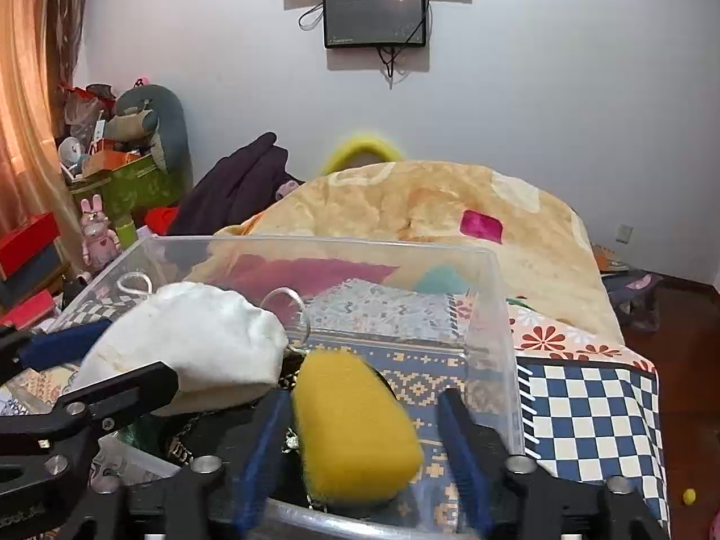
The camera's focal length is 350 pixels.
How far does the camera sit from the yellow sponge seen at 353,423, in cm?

12.2 centimeters

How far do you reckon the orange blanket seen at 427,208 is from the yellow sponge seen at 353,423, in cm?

60.8 centimeters

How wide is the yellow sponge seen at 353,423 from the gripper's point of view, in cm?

4.2 centimeters

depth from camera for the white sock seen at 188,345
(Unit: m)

0.145 meters

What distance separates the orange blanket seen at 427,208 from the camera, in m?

0.662 meters

